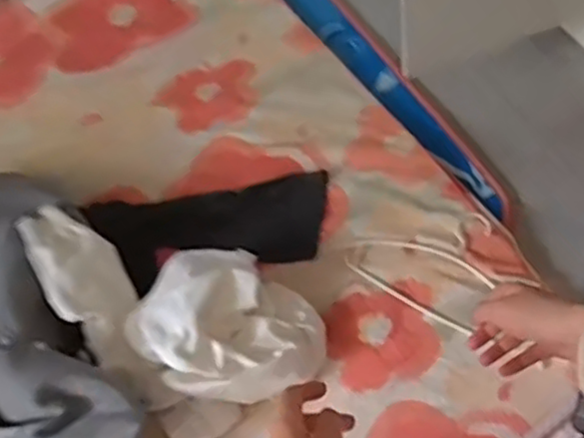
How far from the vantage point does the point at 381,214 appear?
3.937 feet

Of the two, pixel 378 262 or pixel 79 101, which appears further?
pixel 79 101

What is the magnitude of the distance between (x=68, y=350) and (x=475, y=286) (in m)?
0.633

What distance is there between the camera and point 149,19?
1.586 m

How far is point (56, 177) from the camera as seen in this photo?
4.498 feet

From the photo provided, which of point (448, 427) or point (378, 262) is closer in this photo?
point (448, 427)

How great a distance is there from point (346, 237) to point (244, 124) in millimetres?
333

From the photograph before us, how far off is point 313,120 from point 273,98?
114 mm

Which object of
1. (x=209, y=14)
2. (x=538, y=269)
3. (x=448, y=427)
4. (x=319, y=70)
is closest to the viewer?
(x=448, y=427)

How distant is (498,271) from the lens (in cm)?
110.6

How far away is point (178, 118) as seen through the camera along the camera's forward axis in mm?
1392

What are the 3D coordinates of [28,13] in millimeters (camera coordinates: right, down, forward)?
(-597, -470, 1644)

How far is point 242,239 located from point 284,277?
113 millimetres

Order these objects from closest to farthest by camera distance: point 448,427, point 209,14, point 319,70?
point 448,427 → point 319,70 → point 209,14

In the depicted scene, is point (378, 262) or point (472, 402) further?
point (378, 262)

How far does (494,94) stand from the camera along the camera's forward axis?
1.269m

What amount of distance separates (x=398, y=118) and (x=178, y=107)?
1.449 feet

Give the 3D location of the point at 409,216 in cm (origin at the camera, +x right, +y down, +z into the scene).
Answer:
(20.6, -0.5, 118.6)

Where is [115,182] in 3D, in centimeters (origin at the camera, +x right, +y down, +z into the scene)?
(-32.9, -7.0, 134.0)

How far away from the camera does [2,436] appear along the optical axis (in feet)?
3.196

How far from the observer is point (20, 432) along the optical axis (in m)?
0.967

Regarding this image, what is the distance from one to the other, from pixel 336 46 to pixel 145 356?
797mm

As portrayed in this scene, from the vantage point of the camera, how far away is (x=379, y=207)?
1.206 m
